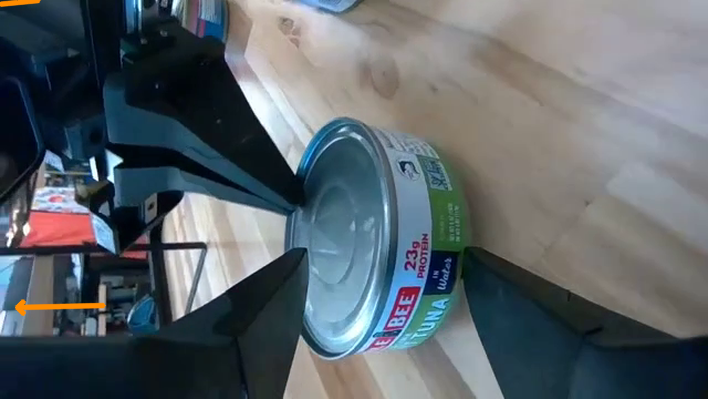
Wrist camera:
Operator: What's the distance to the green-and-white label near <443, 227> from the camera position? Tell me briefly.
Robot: Close to 0.110 m.
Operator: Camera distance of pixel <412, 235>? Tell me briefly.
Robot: That's 0.105 m.
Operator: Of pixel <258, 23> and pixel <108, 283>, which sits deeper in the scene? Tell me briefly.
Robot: Pixel <108, 283>.
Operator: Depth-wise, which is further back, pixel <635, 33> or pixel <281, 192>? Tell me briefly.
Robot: Probably pixel <281, 192>.
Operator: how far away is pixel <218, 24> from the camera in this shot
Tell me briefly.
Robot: 0.364 m or so.
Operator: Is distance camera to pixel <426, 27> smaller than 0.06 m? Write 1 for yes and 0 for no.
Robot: 0
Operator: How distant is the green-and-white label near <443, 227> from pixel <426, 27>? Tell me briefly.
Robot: Straight line: 0.087 m.
